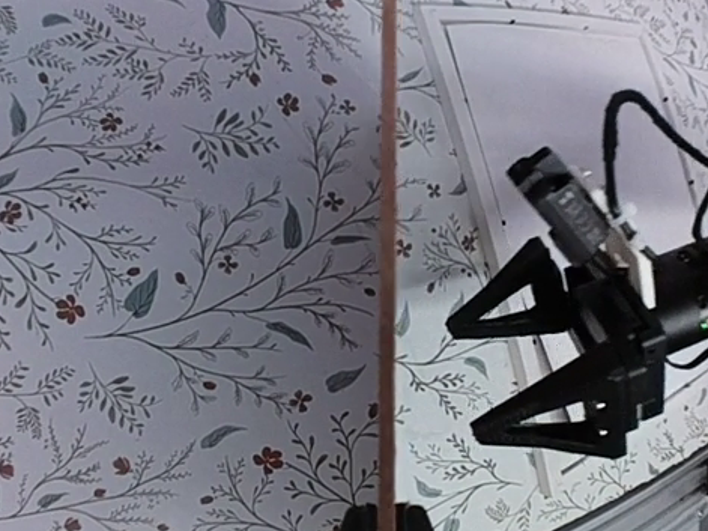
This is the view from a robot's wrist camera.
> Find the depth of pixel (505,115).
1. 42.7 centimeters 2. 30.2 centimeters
1. 42.7 centimeters
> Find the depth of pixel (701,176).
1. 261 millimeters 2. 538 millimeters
2. 538 millimeters
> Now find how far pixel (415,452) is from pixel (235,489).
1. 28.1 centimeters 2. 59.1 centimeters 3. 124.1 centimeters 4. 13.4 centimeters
4. 13.4 centimeters
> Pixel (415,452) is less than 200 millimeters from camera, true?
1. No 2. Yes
1. No
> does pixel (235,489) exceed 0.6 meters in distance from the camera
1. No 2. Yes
1. No
